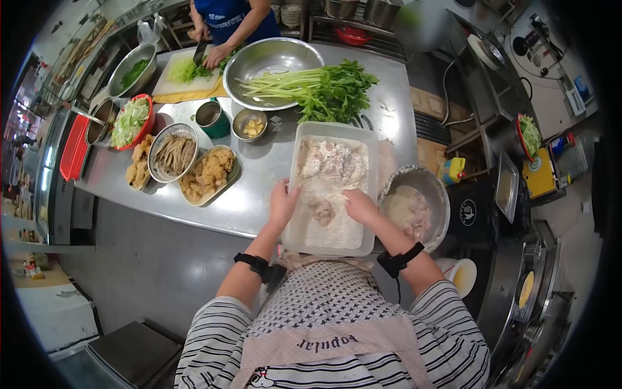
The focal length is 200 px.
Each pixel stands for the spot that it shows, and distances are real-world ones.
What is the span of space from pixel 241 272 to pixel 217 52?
82.9 centimetres

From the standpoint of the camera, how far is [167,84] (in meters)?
0.665

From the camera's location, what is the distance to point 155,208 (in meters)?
0.626

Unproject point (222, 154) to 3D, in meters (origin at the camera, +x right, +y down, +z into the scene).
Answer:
(-0.255, -0.105, 0.592)

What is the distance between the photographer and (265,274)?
40.5cm

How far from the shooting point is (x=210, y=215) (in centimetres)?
62.4

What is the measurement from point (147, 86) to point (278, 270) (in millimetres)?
982

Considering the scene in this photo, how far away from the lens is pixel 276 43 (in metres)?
0.592

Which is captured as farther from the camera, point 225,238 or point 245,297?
point 225,238

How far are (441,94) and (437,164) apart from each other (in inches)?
31.43

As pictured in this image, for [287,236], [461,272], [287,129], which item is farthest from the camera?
[461,272]

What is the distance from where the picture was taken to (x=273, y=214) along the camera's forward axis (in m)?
0.476

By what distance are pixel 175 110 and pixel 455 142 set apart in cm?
200.1

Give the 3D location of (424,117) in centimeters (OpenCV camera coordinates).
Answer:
(114.3, -66.3, 155.2)

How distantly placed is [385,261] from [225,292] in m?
0.363

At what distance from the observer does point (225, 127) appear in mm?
643

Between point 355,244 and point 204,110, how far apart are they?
24.82 inches

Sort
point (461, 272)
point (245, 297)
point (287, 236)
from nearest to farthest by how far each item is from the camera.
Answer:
1. point (245, 297)
2. point (287, 236)
3. point (461, 272)

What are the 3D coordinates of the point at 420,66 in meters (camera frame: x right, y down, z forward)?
(1.161, -1.199, 1.461)

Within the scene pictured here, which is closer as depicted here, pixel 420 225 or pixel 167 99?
pixel 420 225

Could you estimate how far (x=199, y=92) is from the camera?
665 millimetres

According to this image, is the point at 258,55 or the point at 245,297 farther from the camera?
the point at 258,55

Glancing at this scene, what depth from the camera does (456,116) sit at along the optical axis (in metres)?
1.622
